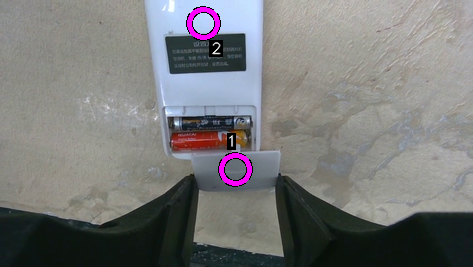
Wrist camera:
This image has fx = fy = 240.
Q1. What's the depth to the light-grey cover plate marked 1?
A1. That's 13.8cm.

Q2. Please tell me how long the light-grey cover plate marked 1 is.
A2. It measures roughly 4.9cm.

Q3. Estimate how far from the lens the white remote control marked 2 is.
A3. Maybe 10.9cm.

